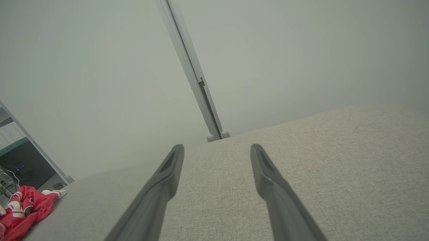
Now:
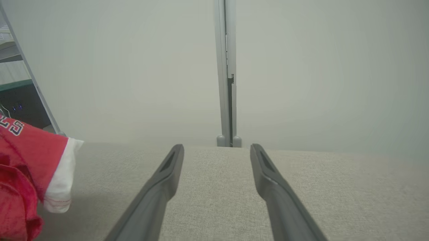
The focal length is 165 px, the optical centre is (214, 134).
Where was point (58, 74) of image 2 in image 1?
[49, 124]
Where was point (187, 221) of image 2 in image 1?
[180, 205]
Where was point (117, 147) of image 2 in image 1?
[117, 170]
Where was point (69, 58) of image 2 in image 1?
[55, 107]
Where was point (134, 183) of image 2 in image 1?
[135, 192]
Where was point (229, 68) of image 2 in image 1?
[196, 72]
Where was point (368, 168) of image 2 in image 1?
[326, 121]
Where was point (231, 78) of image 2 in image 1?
[201, 81]
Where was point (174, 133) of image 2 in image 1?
[168, 145]
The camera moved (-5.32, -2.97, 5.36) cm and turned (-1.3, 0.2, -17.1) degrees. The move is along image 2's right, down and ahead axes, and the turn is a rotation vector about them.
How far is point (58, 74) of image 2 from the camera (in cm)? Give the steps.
In image 1: (49, 124)
Lens distortion: too large to triangulate
Depth by eye ≈ 79.0 cm
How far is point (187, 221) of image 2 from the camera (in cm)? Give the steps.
In image 1: (180, 205)
Lens distortion: small
Corrected for the turn = (180, 205) rotated by (1.3, -0.2, 17.1) degrees = (161, 188)
Shift in y = 188 − 221 = -33 px
Pixels from centre = 188 − 134 = 54 px
Depth = (focal length × move down − pixels from centre × move ahead) / shift = (165 × (-2.97) − 54 × 5.36) / (-33) = (-490.05 − 289.44) / (-33) = -779.49 / (-33) = 23.6 cm
